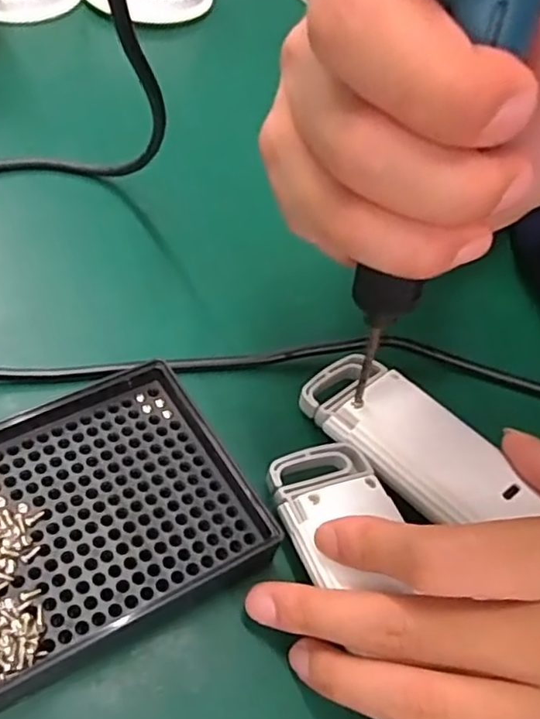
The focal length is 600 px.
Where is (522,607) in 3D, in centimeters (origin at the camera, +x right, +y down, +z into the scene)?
(6.4, 6.7, 15.9)

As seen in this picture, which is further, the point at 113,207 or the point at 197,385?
the point at 113,207

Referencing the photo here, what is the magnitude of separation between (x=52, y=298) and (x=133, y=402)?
7.8cm

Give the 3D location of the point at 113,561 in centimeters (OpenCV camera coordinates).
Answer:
(-5.5, 7.1, 19.2)

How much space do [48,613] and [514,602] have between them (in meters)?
0.14

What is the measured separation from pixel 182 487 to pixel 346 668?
8.5 centimetres

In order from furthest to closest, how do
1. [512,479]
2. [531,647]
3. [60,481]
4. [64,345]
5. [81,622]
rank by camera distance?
[64,345]
[512,479]
[60,481]
[81,622]
[531,647]

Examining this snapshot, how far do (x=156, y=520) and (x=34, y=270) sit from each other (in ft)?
0.49

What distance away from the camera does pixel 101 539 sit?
19.6cm

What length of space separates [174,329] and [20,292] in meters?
0.07

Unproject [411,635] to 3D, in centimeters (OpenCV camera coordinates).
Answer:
(3.8, 7.9, 16.5)

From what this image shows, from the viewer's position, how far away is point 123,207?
0.33 meters

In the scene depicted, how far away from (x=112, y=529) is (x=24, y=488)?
3.6 centimetres

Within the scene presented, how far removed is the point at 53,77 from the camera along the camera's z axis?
0.39 metres

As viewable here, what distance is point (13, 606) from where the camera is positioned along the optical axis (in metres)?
0.17

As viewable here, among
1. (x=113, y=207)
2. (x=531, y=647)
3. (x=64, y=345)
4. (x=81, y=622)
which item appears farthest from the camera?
(x=113, y=207)

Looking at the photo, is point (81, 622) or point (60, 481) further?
point (60, 481)

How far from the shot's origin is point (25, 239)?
0.30 metres

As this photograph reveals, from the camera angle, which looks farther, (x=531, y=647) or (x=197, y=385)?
(x=197, y=385)

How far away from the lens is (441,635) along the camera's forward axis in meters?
0.16

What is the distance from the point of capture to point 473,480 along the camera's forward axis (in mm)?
226

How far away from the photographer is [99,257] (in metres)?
0.30

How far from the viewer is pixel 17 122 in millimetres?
354
